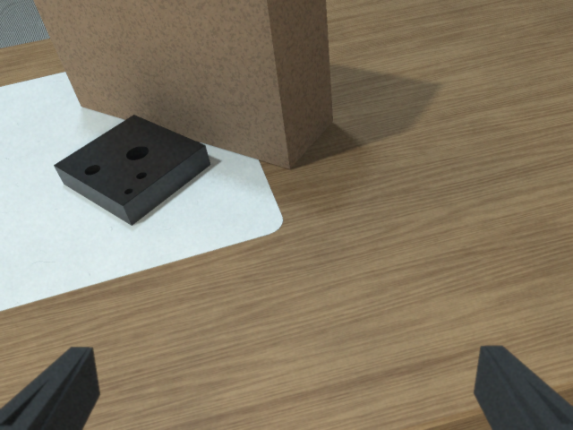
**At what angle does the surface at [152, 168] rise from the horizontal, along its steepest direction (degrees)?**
0°.

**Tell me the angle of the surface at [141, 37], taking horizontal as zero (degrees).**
90°.

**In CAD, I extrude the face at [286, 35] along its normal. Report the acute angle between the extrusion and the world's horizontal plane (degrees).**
0°.

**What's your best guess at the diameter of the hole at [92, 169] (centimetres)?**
1 centimetre.

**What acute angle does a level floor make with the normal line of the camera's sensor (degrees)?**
43°.

